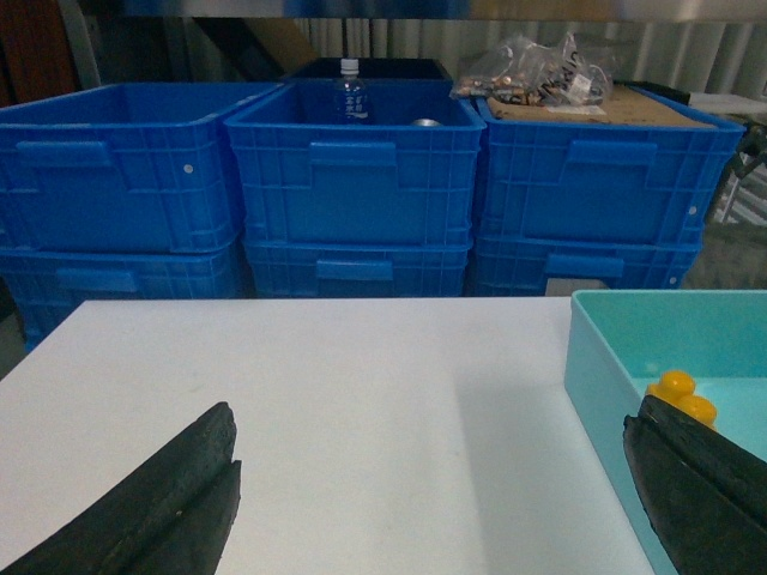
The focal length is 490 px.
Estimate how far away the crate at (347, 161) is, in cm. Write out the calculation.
Physical size ≈ 28.8 cm
Opposite edges: (238, 159), (475, 165)
Size in the image = √((475 − 238)² + (165 − 159)²) = 237 px
Distance from the camera = focal length × physical size / size in the image = 490 × 28.8 / 237 = 59.5 cm
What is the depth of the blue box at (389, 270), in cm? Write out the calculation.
Physical size ≈ 28.9 cm
Opposite edges: (253, 270), (464, 270)
Size in the image = 464 − 253 = 211 px
Distance from the camera = focal length × physical size / size in the image = 490 × 28.9 / 211 = 67.1 cm
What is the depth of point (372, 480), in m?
0.379
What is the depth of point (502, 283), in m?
0.708
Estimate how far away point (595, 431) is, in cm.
40.4
